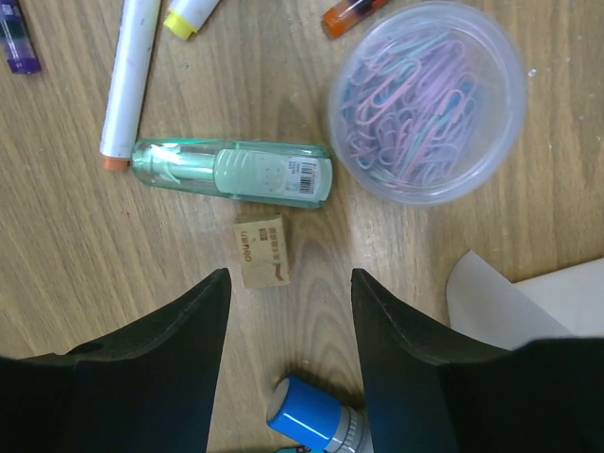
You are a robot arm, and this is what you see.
Quick sanity check: the spot at pixel (88, 276) more than 100 millimetres out from the camera?
yep
Is the spot at pixel (125, 401) further back in the scene than the small tan block at (260, 250)?
nope
Let me know the depth of the spot at pixel (268, 55).
approx. 153 millimetres
